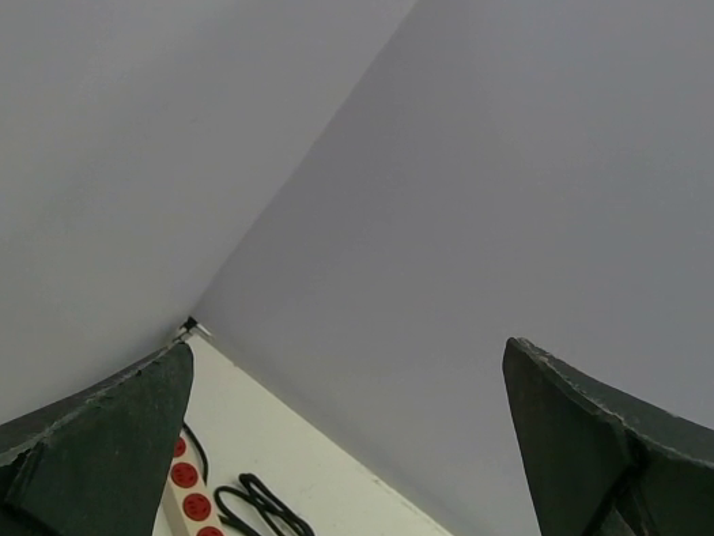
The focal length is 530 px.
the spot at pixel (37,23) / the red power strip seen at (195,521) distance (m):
0.558
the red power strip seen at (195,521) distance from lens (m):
0.643
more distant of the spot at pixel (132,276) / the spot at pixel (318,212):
spot at pixel (318,212)
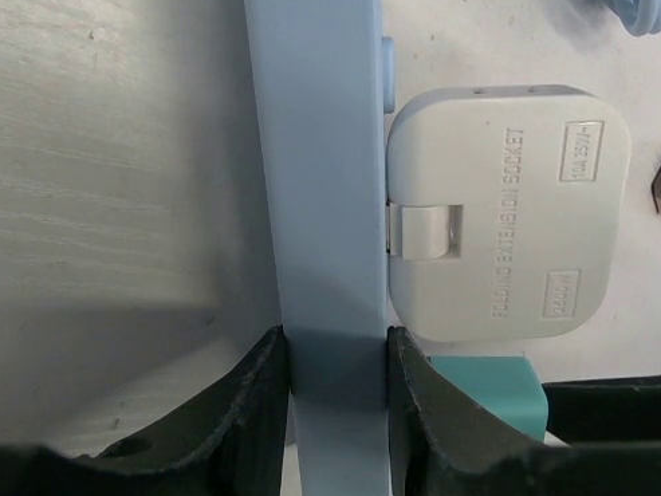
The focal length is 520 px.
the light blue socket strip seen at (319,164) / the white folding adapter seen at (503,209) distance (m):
0.045
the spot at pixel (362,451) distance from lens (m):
0.147
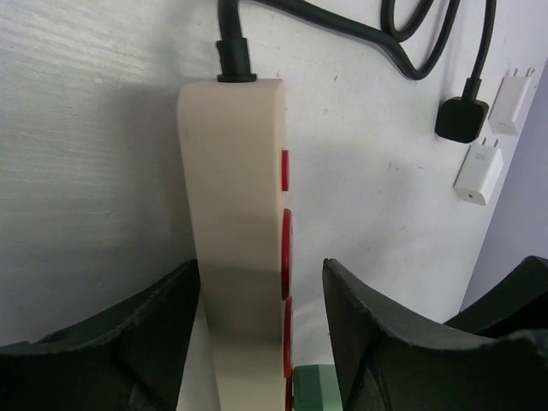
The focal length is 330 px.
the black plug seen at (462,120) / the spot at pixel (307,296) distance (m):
0.199
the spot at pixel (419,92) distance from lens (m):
0.258
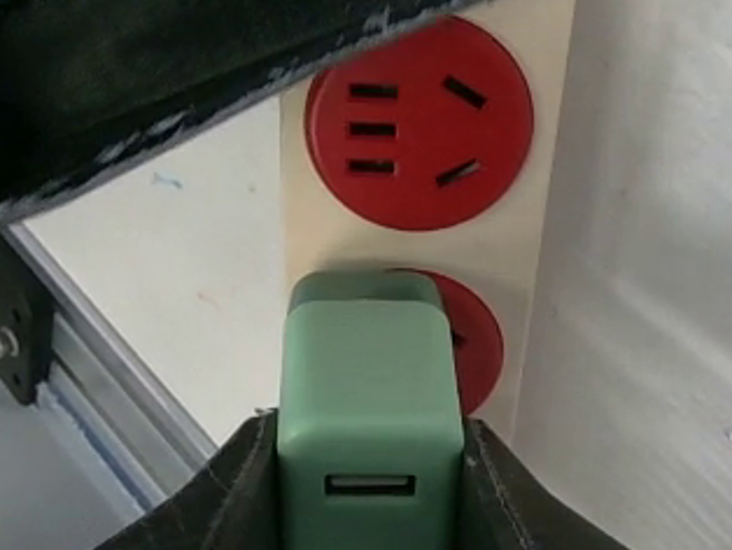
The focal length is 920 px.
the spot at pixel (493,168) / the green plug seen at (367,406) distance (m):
0.048
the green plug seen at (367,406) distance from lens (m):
0.126
